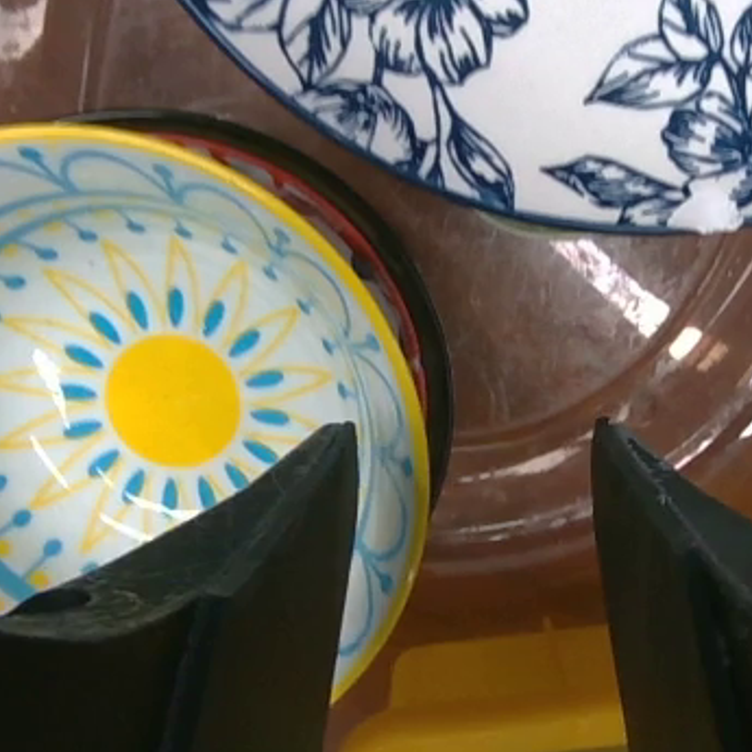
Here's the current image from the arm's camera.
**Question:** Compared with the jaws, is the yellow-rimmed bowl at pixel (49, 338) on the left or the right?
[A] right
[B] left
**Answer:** B

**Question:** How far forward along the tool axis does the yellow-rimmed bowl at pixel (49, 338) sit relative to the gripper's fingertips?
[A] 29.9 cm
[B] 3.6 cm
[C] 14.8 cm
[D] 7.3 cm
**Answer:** B

